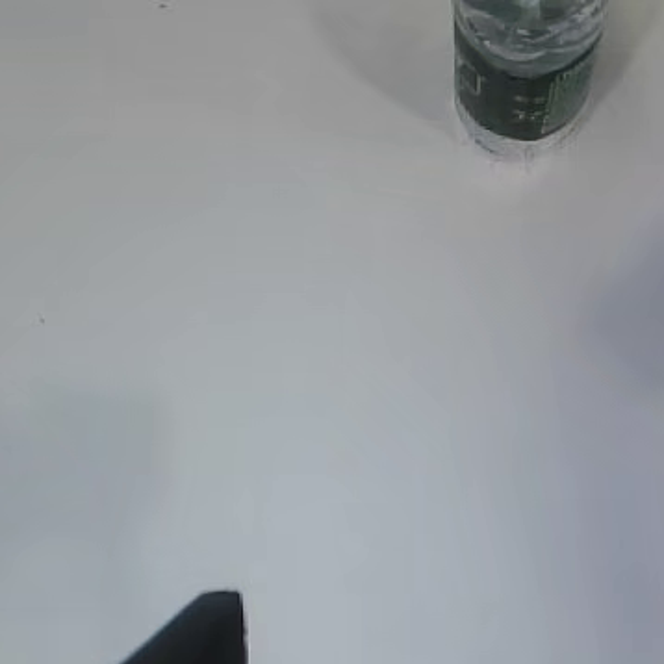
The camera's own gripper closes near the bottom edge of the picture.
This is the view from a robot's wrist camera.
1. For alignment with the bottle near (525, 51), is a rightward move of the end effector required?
yes
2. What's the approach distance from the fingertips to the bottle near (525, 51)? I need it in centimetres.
26 cm forward.
